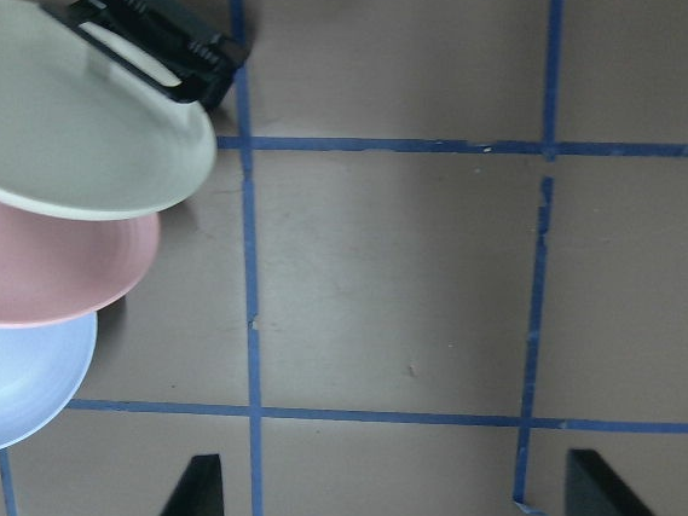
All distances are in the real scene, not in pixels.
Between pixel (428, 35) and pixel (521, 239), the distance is 7 inches.
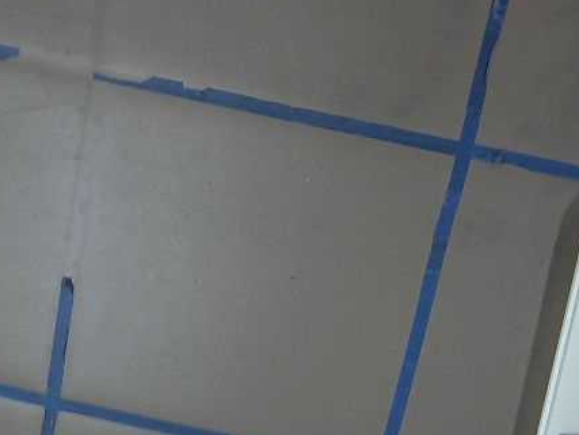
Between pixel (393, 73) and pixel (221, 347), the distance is 9 inches.
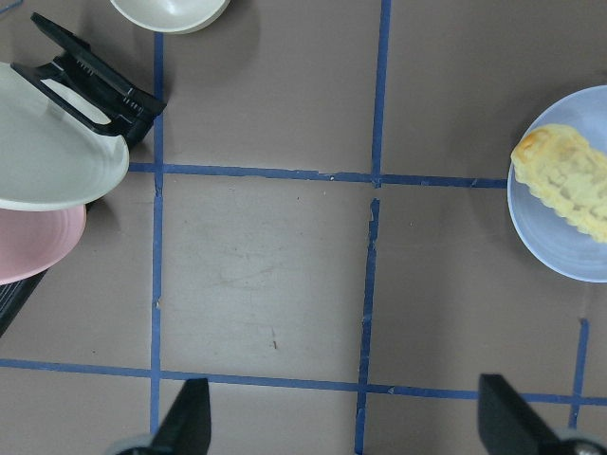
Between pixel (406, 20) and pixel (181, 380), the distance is 19 inches.
